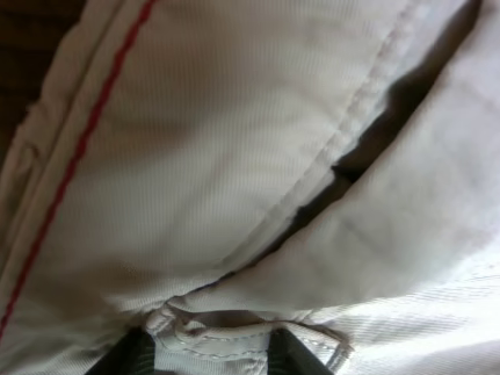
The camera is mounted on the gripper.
L/R offset from the gripper to the cloth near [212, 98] (mm; use signs: + is right): 1
gripper line to the cloth, vertical (wrist cam) (mm; use signs: + is down): -61
